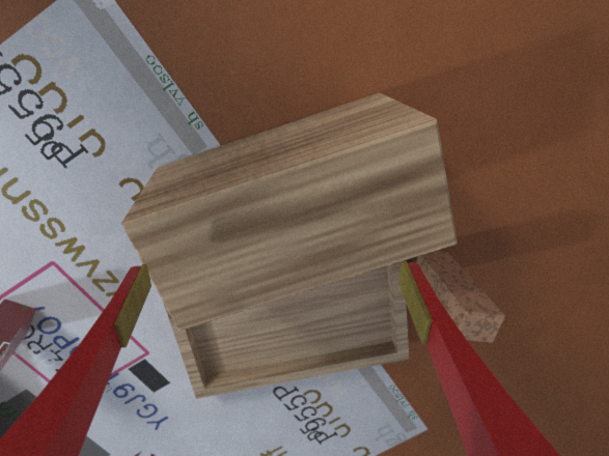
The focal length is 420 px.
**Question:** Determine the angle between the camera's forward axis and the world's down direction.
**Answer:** 27°

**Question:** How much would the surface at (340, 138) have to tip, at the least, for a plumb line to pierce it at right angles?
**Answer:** 90°

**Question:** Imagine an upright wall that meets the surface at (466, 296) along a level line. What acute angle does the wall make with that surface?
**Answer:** 0°

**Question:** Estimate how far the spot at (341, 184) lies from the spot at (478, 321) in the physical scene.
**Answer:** 102 millimeters

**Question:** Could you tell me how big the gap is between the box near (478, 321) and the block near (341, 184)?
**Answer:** 43 millimeters

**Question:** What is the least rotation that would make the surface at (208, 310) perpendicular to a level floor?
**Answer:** 90°

